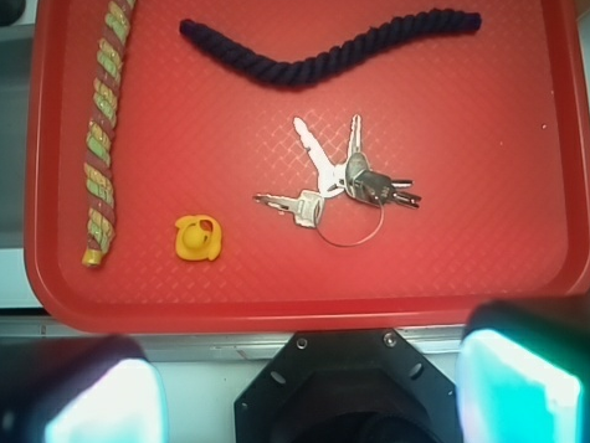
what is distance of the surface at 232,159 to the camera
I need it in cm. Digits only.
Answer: 30.2
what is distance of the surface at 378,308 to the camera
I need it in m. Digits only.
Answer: 0.283
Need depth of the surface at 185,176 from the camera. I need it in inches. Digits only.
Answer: 11.9
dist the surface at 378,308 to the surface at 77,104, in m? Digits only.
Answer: 0.271
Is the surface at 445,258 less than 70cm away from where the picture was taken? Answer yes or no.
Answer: Yes
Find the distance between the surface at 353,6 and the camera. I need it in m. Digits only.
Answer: 0.308
